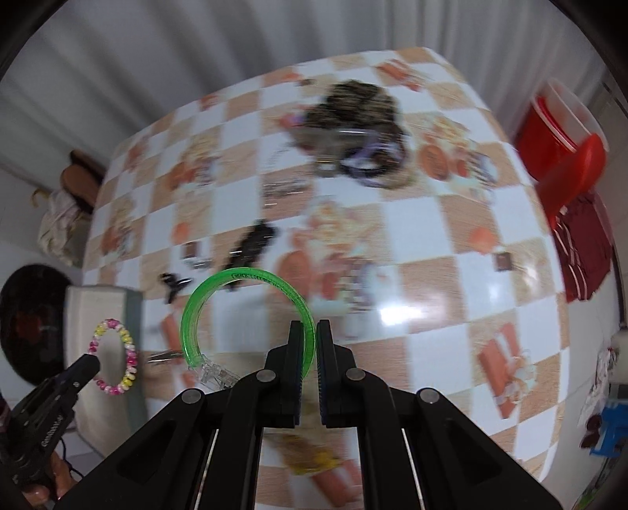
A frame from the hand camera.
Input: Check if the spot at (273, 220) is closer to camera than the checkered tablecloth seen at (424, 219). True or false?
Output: false
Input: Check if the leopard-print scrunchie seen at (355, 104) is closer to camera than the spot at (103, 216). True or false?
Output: true
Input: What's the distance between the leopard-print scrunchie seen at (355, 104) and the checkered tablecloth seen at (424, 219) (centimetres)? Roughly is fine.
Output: 15 cm
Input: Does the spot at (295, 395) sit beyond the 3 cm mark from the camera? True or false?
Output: true
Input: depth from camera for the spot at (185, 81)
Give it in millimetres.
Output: 464 mm
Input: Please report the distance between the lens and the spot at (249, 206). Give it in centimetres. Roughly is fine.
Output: 27 cm
